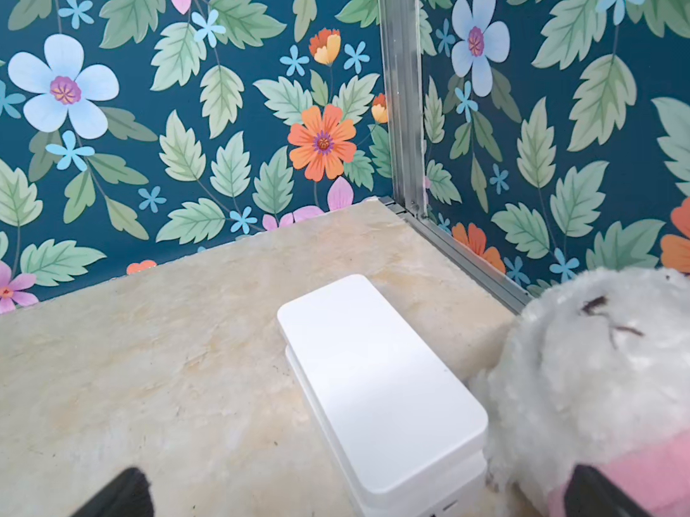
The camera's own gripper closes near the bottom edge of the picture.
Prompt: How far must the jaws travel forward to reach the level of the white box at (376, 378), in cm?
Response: About 11.6 centimetres.

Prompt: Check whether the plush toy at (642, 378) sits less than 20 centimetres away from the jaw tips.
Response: Yes.

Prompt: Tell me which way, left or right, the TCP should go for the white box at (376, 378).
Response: Right.

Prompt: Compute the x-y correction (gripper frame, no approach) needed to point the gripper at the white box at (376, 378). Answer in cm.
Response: 1.5 centimetres to the right; 7.6 centimetres down.

